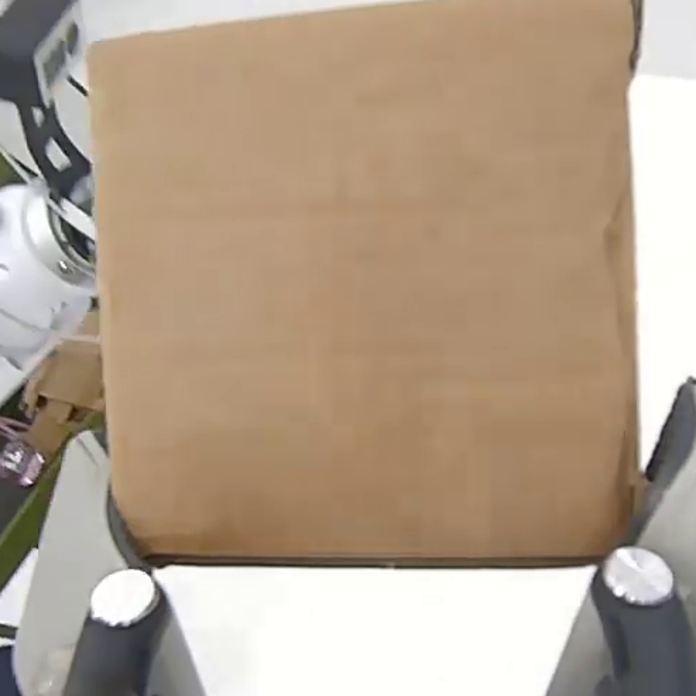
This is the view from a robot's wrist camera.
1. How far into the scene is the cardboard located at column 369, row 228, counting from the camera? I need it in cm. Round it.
9 cm
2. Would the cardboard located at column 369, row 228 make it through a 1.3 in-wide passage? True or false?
false
